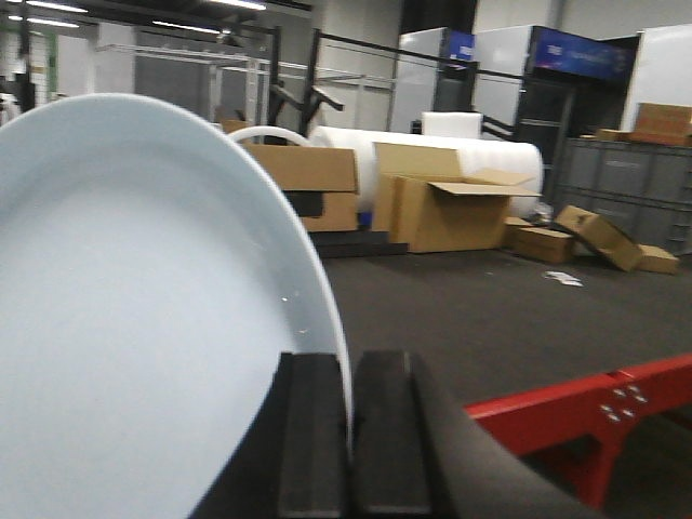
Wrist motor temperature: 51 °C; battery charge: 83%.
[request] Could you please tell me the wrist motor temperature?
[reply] The wrist motor temperature is 51 °C.
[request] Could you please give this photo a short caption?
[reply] White object held up in a workshop
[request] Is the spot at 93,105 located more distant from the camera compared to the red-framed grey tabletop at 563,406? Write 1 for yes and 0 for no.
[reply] 0
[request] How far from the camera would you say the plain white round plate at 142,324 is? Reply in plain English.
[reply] 17.1cm.
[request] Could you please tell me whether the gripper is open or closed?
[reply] The gripper looks closed on the edge of the object it is holding.
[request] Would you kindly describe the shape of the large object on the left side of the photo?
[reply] It has a smooth, rounded outline.
